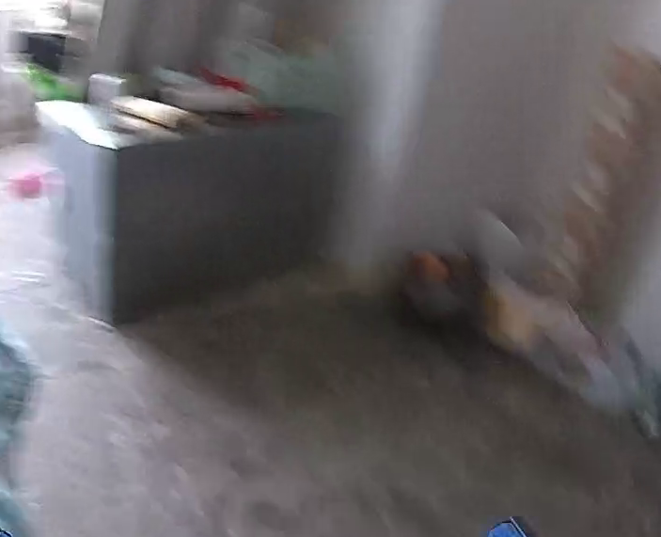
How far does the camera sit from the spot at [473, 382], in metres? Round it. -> ~1.27 metres
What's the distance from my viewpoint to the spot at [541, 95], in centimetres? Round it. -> ~159 centimetres
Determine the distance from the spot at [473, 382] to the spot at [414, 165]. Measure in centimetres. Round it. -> ~53 centimetres
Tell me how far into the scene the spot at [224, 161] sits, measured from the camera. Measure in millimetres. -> ~1190 millimetres
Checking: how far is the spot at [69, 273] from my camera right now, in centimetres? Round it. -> ~129 centimetres
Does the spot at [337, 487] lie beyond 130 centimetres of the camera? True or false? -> False
